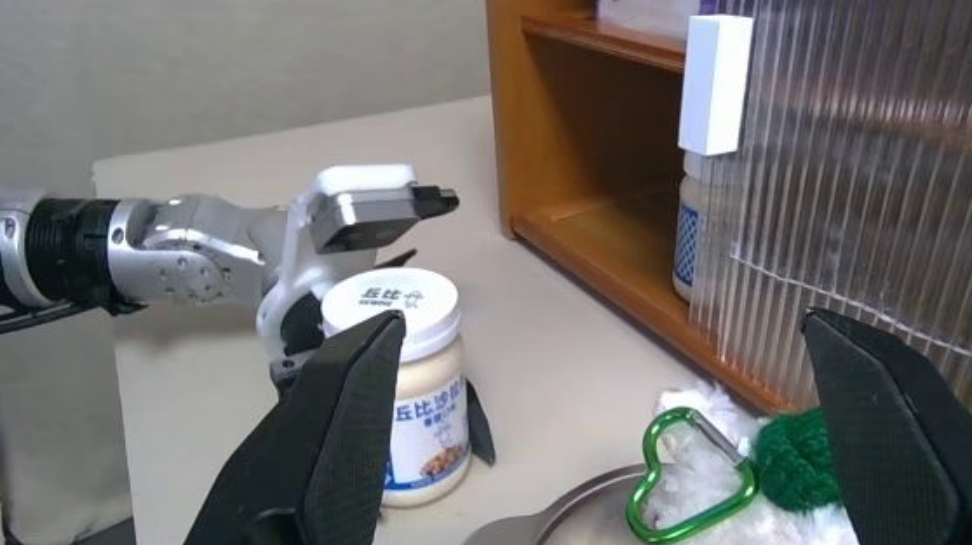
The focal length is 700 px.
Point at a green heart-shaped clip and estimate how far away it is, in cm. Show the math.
Position in the image: (706, 519)
Opposite edges: (632, 530), (723, 439)
Size in the image = √((723 - 632)² + (530 - 439)²) = 129 px
Real size ≈ 4.0 cm
Depth = focal length × real size / size in the image = 700 × 4.0 / 129 = 21.7 cm
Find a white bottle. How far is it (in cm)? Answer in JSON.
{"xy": [427, 467], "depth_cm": 29.6}
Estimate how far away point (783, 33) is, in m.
0.273
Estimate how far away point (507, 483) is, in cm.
31.9
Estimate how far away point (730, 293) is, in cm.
33.6
